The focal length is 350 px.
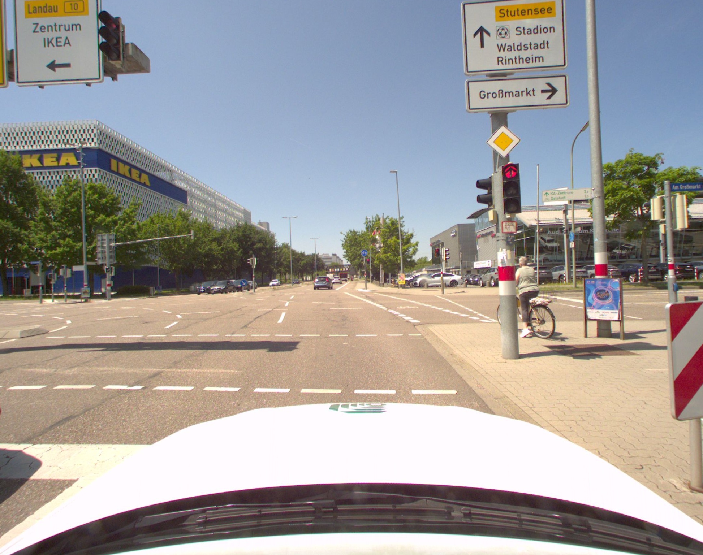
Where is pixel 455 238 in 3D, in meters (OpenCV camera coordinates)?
(23.14, -8.47, 77.00)

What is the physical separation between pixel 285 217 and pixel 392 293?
30364 millimetres

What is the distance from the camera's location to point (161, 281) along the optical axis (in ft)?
255

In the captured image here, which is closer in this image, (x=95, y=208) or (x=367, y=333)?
(x=367, y=333)

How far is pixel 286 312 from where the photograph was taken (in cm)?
1390

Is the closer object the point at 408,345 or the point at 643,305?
the point at 408,345

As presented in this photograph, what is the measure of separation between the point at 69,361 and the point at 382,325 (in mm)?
6864

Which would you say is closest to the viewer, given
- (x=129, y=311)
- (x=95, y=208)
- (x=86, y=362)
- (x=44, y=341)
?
(x=86, y=362)

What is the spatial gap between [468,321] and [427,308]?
3.79 meters

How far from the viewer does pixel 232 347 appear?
725 centimetres

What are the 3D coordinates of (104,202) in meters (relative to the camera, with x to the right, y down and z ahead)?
(-32.75, -9.82, 46.69)

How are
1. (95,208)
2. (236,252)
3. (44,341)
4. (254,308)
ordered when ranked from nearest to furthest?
1. (44,341)
2. (254,308)
3. (95,208)
4. (236,252)

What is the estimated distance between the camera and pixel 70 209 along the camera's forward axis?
4327cm

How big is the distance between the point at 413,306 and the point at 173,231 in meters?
49.8

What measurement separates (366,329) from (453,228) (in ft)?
242

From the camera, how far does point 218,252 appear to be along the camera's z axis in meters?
61.9

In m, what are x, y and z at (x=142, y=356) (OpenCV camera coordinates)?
(-3.87, 1.46, 6.57)

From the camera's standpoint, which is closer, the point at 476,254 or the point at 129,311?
the point at 129,311

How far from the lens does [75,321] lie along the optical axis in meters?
13.7

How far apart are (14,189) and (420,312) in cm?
5840

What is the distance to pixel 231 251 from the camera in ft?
221

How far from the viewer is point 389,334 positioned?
8.57m

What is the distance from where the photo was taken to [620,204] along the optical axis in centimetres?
1911
